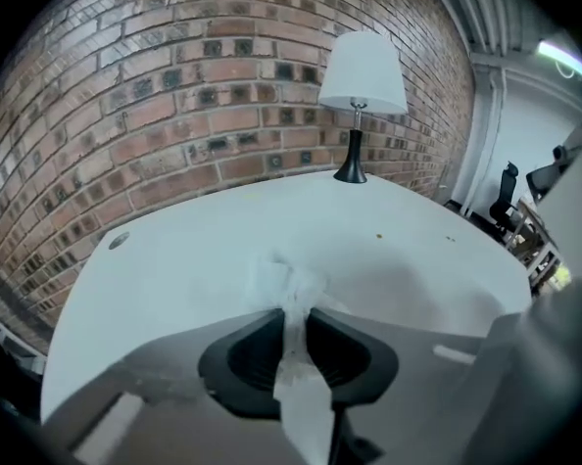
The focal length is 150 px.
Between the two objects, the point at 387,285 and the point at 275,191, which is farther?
the point at 275,191

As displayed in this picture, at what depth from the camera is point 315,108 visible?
0.351m

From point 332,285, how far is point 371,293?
39 millimetres

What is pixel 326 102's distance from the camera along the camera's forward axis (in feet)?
0.997

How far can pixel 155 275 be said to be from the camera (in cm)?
14.6

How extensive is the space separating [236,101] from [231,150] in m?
0.119

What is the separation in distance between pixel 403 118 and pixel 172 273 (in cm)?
96.8

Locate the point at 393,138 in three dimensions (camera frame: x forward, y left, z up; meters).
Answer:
(0.542, -0.475, 0.440)

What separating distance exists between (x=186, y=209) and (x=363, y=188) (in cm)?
41.9

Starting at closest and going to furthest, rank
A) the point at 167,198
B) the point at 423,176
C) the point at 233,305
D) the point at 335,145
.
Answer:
the point at 233,305, the point at 167,198, the point at 335,145, the point at 423,176

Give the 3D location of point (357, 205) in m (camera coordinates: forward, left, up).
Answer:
(0.270, -0.128, 0.053)

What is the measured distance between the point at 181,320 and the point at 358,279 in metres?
0.177

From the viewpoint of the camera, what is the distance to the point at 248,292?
0.447 feet

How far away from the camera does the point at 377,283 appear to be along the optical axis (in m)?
0.135

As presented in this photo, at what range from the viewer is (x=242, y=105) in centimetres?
27.7

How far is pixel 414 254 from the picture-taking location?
6.36 inches

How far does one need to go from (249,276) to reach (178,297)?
80mm

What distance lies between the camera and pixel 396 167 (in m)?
0.662

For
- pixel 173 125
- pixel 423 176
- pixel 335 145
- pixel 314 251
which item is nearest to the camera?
pixel 314 251

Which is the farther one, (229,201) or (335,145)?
(335,145)

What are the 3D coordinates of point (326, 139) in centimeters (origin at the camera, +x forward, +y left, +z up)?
(42.1, -11.4, 29.7)

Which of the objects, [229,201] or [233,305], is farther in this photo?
[229,201]

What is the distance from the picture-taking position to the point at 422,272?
0.452 ft
